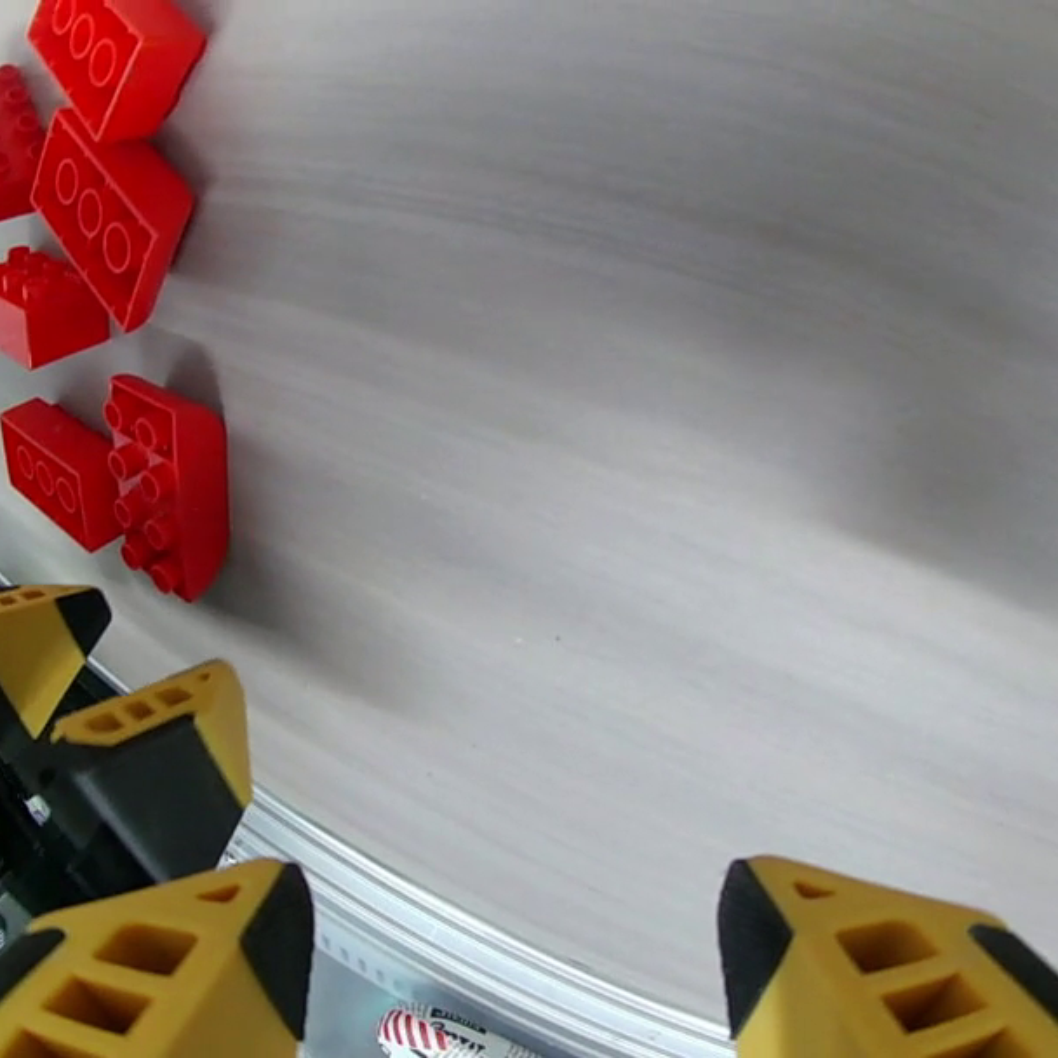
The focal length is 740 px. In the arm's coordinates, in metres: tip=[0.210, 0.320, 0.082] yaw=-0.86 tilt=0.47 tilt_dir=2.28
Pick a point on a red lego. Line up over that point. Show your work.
Red lego: at (119, 56)
Spot straight below the gripper: (700, 633)
Offset right in the picture ~ -0.130 m
Offset up in the picture ~ 0.131 m
Picture right, in the arm's axes = (cos(yaw), sin(yaw)) = (cos(-0.86), sin(-0.86)) = (0.652, -0.758)
Picture up, in the arm's axes = (-sin(yaw), cos(yaw)) = (0.758, 0.652)
Move = offset right * picture right + offset up * picture up = -0.130 * (0.652, -0.758) + 0.131 * (0.758, 0.652) = (0.015, 0.184) m
Goal = tip + move = (0.210, 0.320) + (0.015, 0.184) = (0.225, 0.504) m
Length of the move = sqrt(0.015**2 + 0.184**2) = 0.185 m
Lined up before moving (within 0.02 m)? 0.185 >= 0.02, so no
